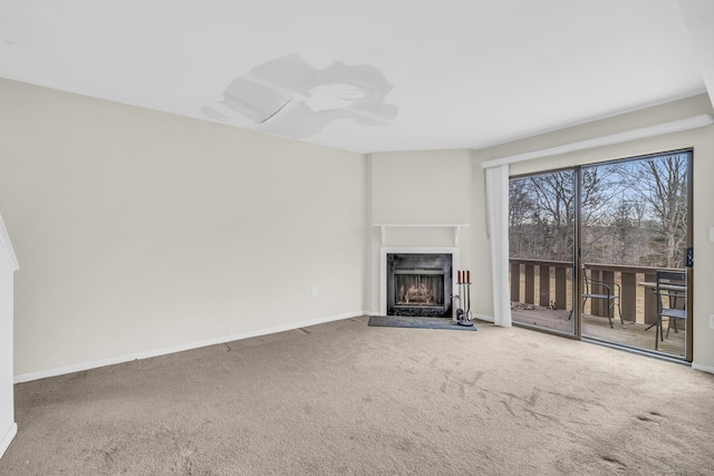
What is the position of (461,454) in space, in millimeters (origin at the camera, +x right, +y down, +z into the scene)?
(544, 1130, 1773)

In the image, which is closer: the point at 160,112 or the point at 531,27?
the point at 531,27

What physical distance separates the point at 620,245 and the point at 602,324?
107 centimetres

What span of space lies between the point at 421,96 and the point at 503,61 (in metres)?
0.73

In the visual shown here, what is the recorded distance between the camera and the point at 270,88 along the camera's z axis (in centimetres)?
272

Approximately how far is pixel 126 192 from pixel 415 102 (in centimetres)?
270

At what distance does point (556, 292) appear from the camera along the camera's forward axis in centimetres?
485

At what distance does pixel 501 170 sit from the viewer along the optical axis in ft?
14.0

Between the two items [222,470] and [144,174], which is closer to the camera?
[222,470]

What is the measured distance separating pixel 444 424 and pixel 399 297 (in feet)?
8.99

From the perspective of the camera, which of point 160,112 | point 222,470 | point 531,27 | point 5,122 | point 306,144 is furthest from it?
point 306,144

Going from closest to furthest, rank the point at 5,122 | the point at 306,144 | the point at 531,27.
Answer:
the point at 531,27
the point at 5,122
the point at 306,144

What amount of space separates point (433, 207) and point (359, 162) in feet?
3.98

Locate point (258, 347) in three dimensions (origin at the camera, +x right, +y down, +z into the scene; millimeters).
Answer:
(-1002, 1109, 3447)

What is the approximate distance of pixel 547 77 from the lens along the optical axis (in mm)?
2547

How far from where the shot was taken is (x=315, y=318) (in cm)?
437

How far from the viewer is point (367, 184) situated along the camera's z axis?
4828 millimetres

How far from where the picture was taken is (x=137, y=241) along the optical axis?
3090 millimetres

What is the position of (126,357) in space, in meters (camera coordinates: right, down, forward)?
(-2.05, 1.06, 3.03)

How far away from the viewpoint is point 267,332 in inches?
154

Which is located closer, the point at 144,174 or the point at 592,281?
the point at 144,174

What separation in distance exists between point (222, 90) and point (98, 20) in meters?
0.95

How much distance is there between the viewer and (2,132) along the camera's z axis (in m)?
2.57
